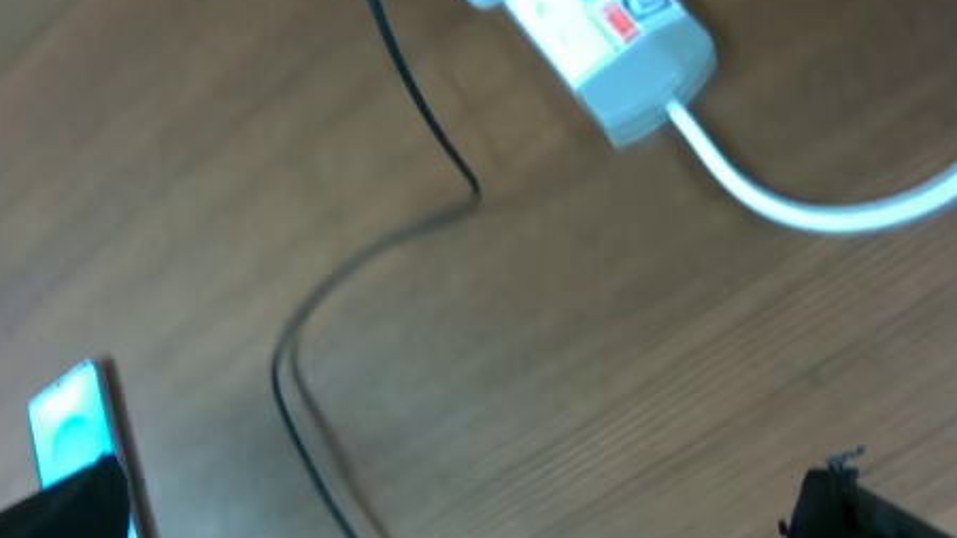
(1) fingertips—the phone distance?
Solution: ~433 millimetres
